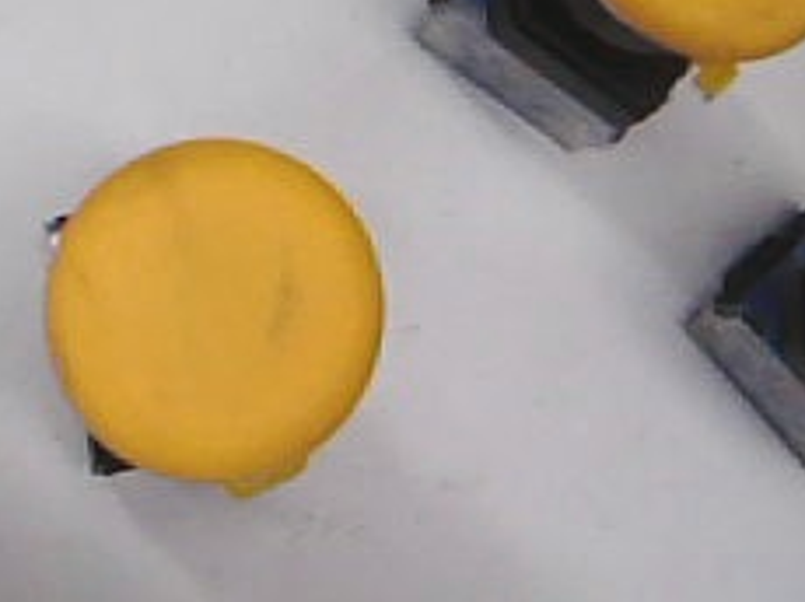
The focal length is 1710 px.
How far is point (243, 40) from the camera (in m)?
0.269
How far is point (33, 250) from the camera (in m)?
0.257
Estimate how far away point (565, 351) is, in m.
0.271
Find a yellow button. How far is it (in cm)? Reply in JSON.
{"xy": [211, 292], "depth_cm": 18.8}
